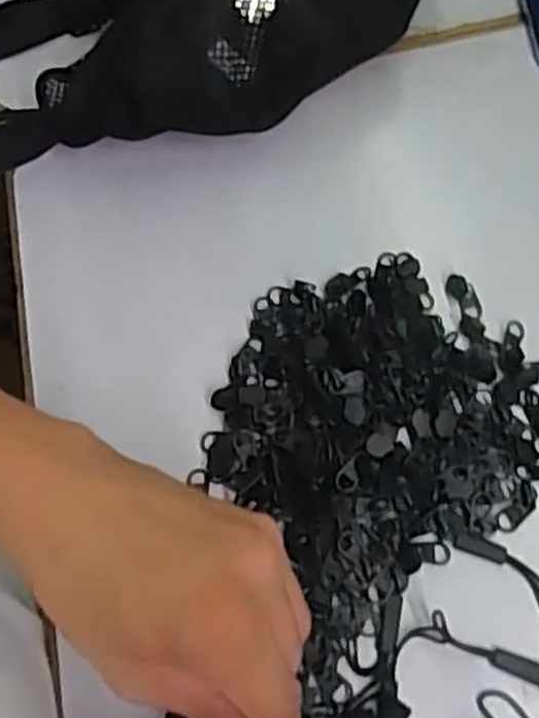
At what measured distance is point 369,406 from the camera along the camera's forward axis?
0.384 meters

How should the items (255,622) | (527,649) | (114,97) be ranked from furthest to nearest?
(114,97), (527,649), (255,622)

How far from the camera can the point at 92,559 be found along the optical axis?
0.273 m

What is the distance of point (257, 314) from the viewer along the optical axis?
0.413 meters

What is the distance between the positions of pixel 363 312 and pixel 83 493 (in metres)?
0.179

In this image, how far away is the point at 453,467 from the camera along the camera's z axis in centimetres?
37.9

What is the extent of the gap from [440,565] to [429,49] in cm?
29.8

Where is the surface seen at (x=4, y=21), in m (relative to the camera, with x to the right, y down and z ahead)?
(-0.164, -0.209, 0.470)

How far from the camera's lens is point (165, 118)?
0.408 metres

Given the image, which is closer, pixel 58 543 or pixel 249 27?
pixel 58 543

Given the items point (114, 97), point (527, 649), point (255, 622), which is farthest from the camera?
point (114, 97)

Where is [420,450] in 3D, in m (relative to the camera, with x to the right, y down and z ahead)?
(0.073, 0.042, 0.382)

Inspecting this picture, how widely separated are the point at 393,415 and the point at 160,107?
0.649 feet

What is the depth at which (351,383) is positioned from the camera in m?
0.387

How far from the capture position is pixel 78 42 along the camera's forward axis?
473mm

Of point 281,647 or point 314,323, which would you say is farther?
point 314,323

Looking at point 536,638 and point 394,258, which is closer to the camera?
point 536,638

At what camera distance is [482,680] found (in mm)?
362

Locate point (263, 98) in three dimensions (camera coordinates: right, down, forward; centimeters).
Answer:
(-0.3, -13.8, 40.1)

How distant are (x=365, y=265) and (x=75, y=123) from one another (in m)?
0.172

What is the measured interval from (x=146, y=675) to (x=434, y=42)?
0.378 m

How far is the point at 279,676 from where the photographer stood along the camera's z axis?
0.894ft

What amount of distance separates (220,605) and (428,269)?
0.219m
